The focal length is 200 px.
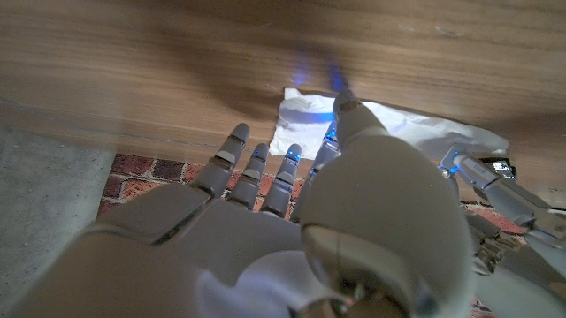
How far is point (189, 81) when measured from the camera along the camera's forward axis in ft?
0.505

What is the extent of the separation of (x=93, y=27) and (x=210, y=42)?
0.222ft

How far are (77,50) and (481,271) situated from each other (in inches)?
13.53

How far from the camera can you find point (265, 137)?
0.866 feet

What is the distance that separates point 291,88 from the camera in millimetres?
145

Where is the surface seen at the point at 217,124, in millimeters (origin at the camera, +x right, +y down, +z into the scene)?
(-84, -47, 241)

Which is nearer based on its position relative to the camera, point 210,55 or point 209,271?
point 209,271

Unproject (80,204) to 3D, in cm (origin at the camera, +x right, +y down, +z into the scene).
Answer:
(-59.6, 10.3, 56.9)

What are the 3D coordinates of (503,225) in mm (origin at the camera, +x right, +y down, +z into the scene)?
(680, 173, 614)

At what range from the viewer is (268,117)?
198mm

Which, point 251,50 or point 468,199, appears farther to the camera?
point 468,199

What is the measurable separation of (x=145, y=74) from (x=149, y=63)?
19 millimetres

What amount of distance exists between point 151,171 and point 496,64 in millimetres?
715

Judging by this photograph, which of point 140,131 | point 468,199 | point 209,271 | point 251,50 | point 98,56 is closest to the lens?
point 209,271

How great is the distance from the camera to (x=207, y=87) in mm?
158

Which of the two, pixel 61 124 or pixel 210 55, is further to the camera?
pixel 61 124

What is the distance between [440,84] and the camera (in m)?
0.120

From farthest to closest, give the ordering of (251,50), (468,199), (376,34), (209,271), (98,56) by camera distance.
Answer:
(468,199) → (98,56) → (251,50) → (376,34) → (209,271)

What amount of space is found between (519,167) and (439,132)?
19.0 cm

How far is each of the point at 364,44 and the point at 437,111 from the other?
3.67 inches

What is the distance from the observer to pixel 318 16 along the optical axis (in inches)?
3.46

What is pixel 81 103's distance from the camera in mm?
232

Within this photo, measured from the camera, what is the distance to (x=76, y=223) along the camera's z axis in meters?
0.562
